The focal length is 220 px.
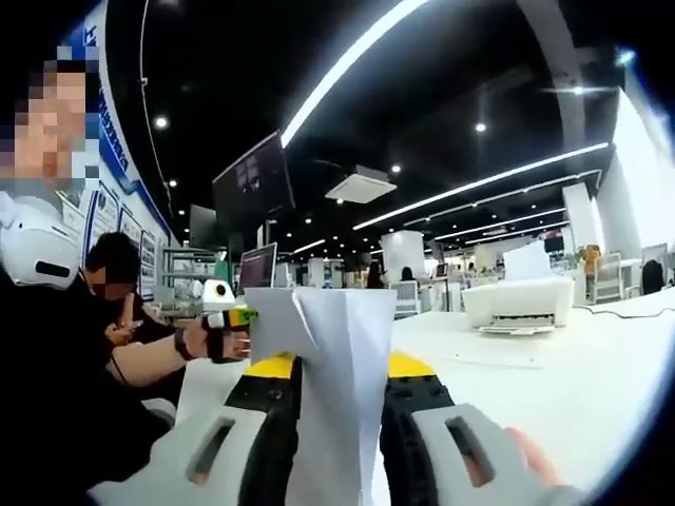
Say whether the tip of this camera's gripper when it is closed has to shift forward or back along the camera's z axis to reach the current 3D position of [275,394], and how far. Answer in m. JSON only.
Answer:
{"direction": "back", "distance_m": 0.051}

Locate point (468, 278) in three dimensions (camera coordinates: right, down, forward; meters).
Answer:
(3.414, 0.602, 5.075)

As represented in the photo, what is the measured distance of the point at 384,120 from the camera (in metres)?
2.40

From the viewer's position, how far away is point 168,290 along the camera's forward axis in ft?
12.12

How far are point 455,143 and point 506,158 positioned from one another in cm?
127.1

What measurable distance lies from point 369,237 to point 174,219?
5.22m

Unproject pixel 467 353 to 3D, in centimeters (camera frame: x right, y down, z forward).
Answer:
(33.0, 24.9, 45.6)

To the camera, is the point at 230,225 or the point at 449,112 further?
the point at 449,112

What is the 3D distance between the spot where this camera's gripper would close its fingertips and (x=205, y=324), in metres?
0.33

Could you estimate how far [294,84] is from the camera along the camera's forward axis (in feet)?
5.79

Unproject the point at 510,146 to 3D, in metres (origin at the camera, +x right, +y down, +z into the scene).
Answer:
(2.880, -1.834, 2.513)

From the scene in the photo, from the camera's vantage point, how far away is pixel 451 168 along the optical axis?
3.42 metres

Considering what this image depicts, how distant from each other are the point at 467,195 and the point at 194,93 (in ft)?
18.38

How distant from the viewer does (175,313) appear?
332.8cm

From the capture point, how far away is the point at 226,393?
32.6 centimetres

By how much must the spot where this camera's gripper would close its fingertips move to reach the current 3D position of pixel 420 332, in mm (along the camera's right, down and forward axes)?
(294, 231, 626)

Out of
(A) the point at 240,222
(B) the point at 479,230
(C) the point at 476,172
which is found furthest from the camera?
(B) the point at 479,230

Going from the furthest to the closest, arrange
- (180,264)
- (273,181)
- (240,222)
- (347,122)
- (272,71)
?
(180,264)
(347,122)
(272,71)
(240,222)
(273,181)

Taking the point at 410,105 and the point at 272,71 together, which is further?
the point at 410,105

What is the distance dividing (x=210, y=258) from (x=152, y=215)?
1.77 meters

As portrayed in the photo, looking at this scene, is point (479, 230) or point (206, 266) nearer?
point (206, 266)

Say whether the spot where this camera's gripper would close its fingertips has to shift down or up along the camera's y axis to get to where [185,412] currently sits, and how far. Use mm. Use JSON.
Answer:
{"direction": "down", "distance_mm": 200}

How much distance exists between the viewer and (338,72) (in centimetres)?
134.6

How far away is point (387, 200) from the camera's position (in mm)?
4817

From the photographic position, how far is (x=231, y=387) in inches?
14.03

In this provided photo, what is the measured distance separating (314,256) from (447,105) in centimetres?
444.0

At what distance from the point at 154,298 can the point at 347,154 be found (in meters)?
4.31
